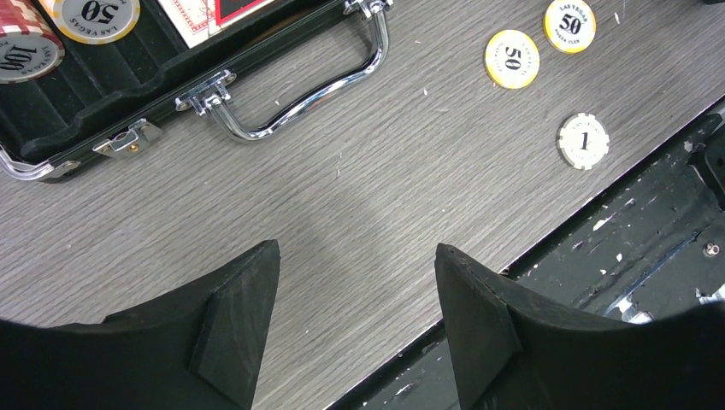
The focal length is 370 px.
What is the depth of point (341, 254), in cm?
23.1
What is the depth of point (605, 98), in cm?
26.4
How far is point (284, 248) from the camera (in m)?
0.225
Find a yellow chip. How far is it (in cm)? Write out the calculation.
Position in the image: (512, 51)
Edges: (512, 30), (512, 88)
Size in the image = 88 - 30 = 58 px
True size ≈ 4.0 cm
Depth = focal length * true size / size in the image = 370 * 4.0 / 58 = 25.5 cm
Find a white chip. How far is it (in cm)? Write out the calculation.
Position in the image: (582, 143)
Edges: (566, 122), (600, 160)
Size in the image = sqrt((600 - 566)^2 + (160 - 122)^2) = 51 px
True size ≈ 3.7 cm
Depth = focal length * true size / size in the image = 370 * 3.7 / 51 = 26.8 cm
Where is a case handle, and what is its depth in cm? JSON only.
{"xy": [207, 102], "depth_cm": 18.8}
